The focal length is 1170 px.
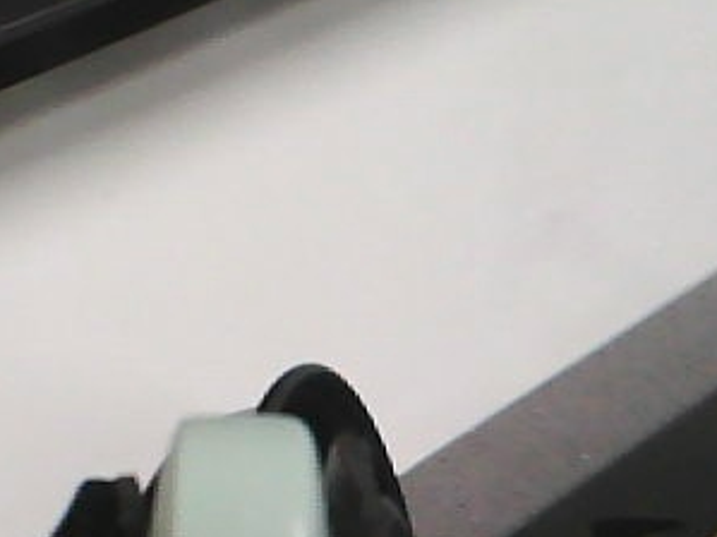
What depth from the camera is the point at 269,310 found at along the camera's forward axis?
63.2cm

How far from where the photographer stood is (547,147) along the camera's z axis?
2.368 feet

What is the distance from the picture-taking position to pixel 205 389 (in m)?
0.62

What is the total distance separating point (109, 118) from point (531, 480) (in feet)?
1.04

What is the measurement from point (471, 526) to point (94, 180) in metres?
0.28

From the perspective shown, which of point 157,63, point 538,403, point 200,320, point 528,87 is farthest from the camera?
point 538,403

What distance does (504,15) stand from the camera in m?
0.68

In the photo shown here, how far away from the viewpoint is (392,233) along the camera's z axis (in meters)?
0.67

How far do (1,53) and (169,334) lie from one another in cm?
19.2

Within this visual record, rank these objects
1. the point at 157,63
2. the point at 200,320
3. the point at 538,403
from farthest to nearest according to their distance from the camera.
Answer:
the point at 538,403, the point at 200,320, the point at 157,63

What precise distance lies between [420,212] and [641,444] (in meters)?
0.18

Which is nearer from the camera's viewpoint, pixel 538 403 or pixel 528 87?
pixel 528 87

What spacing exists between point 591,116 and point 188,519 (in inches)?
26.31

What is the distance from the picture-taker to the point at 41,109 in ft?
1.76

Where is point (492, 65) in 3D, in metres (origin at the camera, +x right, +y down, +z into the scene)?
(0.076, -0.115, 0.685)

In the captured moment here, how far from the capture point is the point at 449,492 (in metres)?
0.69

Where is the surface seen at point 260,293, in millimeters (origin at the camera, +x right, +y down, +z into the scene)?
(-53, 13, 627)

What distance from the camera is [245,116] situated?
0.60 m

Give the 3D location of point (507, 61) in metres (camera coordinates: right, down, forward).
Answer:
(0.084, -0.118, 0.690)

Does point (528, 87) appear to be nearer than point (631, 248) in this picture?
Yes

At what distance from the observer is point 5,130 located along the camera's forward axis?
529mm

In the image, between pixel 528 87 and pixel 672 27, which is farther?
pixel 672 27

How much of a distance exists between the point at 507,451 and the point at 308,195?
206 mm
